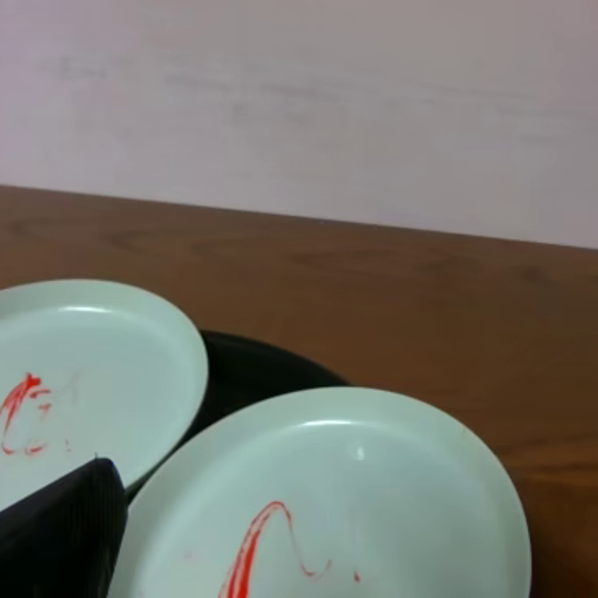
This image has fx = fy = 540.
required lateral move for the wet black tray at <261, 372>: left
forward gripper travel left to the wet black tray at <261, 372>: 0.233 m
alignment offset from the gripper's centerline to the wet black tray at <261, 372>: left by 0.075 m and down by 0.124 m
